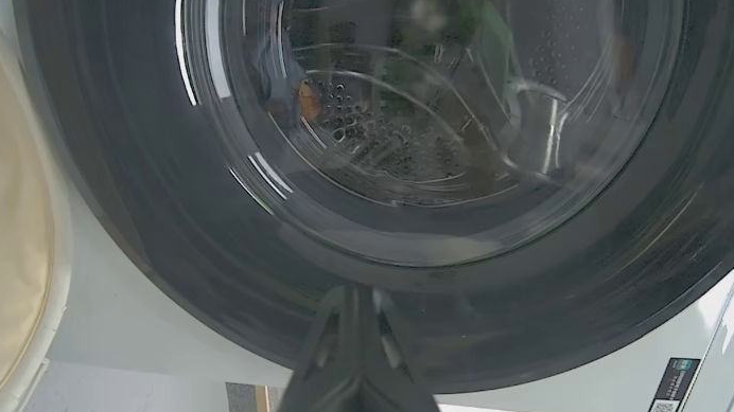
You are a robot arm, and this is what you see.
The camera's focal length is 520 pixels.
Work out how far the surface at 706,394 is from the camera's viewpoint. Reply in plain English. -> Roughly 0.430 m.
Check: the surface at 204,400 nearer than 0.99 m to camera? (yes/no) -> No.
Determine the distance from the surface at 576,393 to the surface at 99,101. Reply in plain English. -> Roughly 0.436 m.
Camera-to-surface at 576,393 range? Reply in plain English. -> That's 0.440 m.
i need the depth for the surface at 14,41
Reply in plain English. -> 0.367 m.
